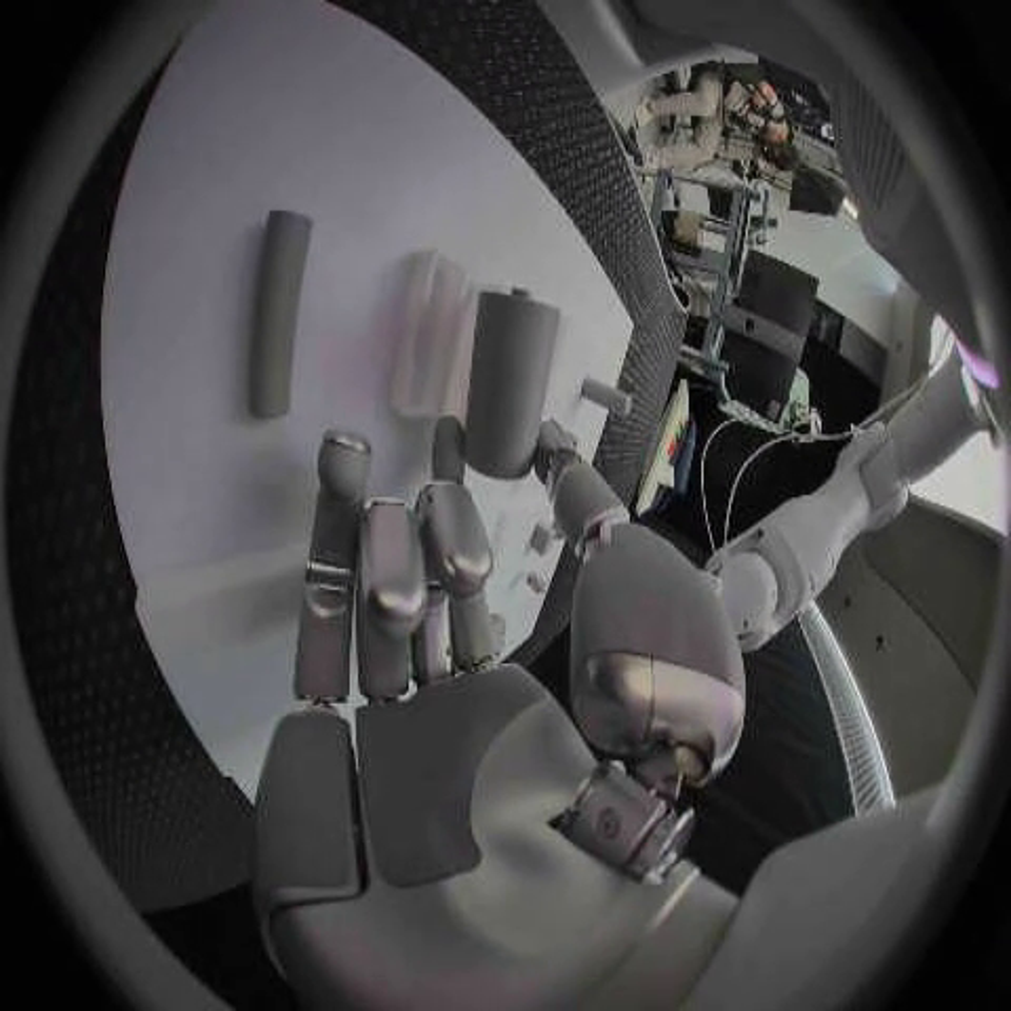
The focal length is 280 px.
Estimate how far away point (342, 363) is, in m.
0.10
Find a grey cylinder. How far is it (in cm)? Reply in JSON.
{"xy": [514, 335], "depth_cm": 10.1}
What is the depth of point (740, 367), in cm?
82.2
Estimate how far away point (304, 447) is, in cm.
10.0
